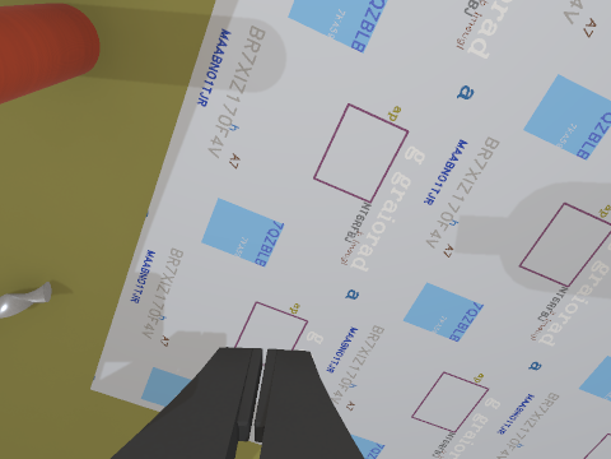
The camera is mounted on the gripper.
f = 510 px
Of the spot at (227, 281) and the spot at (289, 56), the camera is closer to the spot at (289, 56).
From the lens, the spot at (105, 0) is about 0.149 m away.
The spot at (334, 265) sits 0.184 m from the camera.
